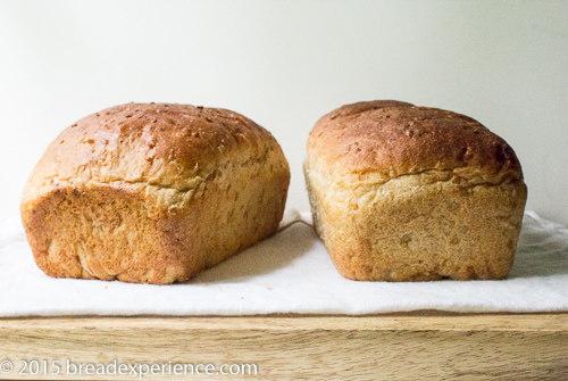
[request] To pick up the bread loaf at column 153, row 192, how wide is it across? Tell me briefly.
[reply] Something like 10.3 centimeters.
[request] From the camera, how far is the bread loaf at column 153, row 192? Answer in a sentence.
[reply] I'd estimate 44.0 centimeters.
